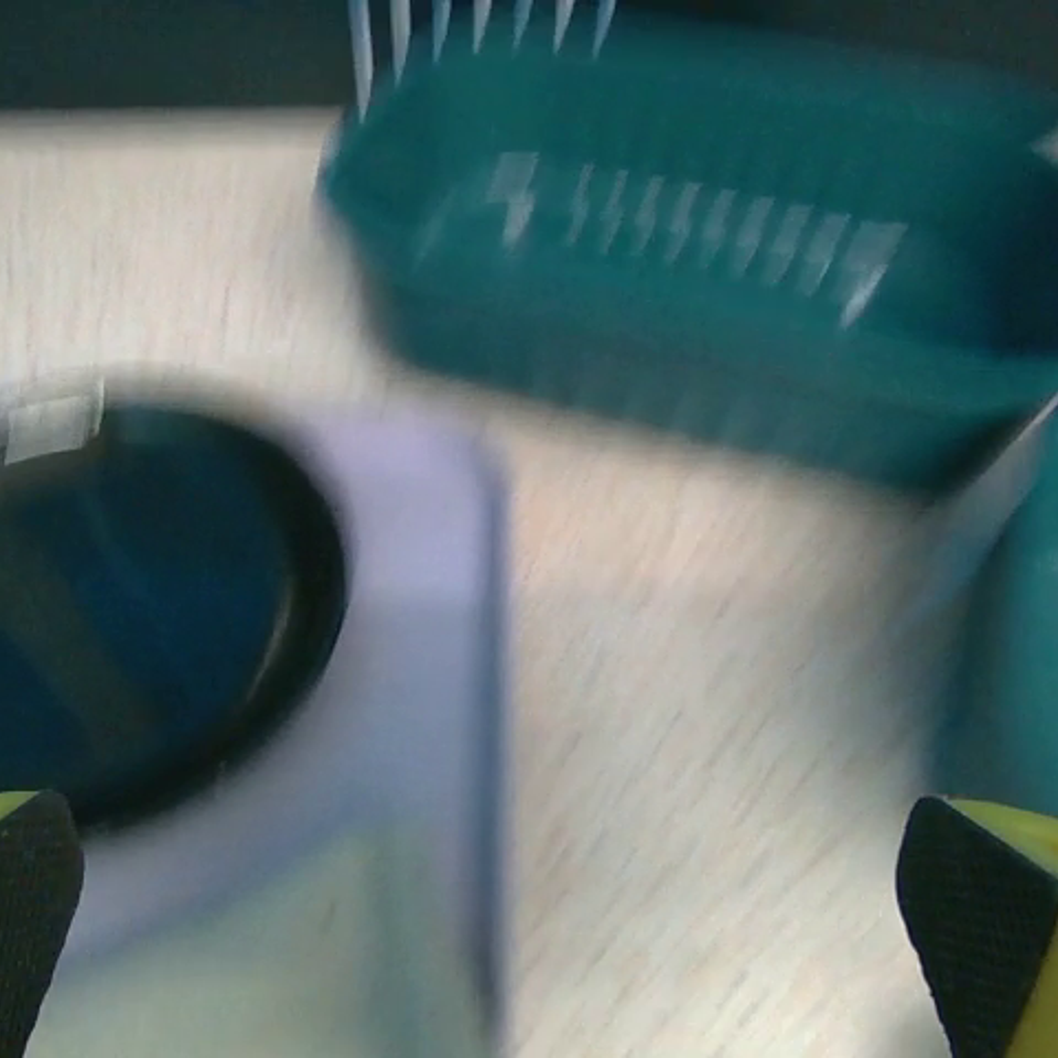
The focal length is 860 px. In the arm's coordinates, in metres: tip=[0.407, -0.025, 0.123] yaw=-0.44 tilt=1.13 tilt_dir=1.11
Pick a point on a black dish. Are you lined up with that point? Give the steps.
Black dish: at (58, 618)
Spot straight below the gripper: (472, 996)
Gap right in the image ≈ -0.115 m
Gap up in the image ≈ 0.093 m
Image right, in the arm's axes = (cos(yaw), sin(yaw)) = (cos(-0.44), sin(-0.44)) = (0.905, -0.426)
Image up, in the arm's axes = (-sin(yaw), cos(yaw)) = (0.426, 0.905)
Move = gap right · image right + gap up · image up = -0.115 · (0.905, -0.426) + 0.093 · (0.426, 0.905) = (-0.064, 0.133) m
Goal = tip + move = (0.407, -0.025) + (-0.064, 0.133) = (0.343, 0.108) m
Distance to move = √((-0.064)² + 0.133²) = 0.148 m
Lined up (within 0.02 m)? 0.148 ≥ 0.02, so no
